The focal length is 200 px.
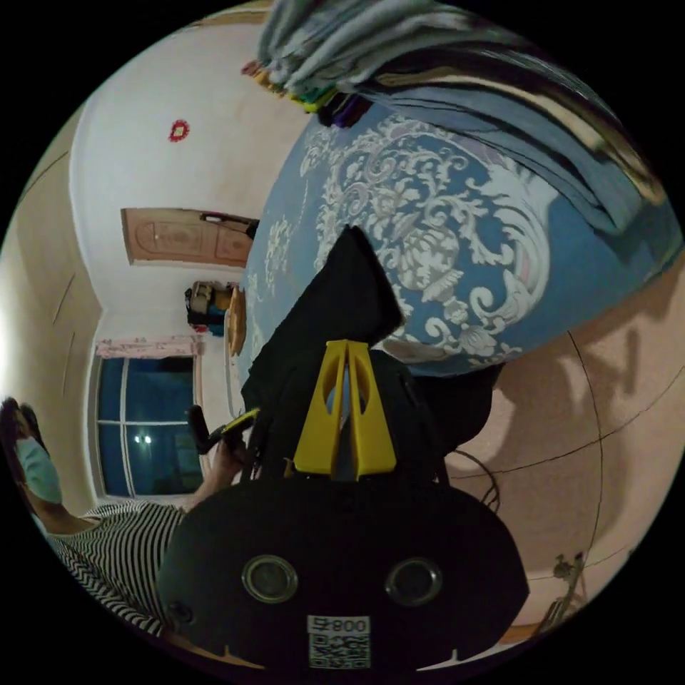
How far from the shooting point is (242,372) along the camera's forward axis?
1674 millimetres

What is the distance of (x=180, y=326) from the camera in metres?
4.085

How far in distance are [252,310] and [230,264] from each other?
3.513 m

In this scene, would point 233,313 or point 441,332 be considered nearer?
point 441,332

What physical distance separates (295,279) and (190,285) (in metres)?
4.651

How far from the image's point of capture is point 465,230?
197 mm

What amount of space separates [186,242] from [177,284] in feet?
3.397

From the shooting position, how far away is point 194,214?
8.204 ft

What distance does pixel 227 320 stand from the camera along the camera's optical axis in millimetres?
1957

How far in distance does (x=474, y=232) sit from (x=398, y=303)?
14.6 cm

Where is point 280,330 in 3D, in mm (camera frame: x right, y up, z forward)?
(-243, 79, 734)

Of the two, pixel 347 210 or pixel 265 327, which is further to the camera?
pixel 265 327

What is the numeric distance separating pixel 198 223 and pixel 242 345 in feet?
10.297

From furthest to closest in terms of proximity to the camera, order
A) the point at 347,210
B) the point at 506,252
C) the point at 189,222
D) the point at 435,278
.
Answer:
the point at 189,222 > the point at 347,210 > the point at 435,278 > the point at 506,252

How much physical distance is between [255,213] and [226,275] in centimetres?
161.1

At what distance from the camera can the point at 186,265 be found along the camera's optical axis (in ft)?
10.563

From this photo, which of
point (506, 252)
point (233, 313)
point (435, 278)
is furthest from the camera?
point (233, 313)

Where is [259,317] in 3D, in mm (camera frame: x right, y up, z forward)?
(-515, 202, 1133)

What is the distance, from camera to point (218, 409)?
4.123m

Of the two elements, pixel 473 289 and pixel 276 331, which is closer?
pixel 473 289

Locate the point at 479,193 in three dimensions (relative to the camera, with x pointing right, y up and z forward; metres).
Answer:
(0.170, 0.199, 0.171)

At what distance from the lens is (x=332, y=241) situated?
461 mm

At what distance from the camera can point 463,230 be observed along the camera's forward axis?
0.655ft
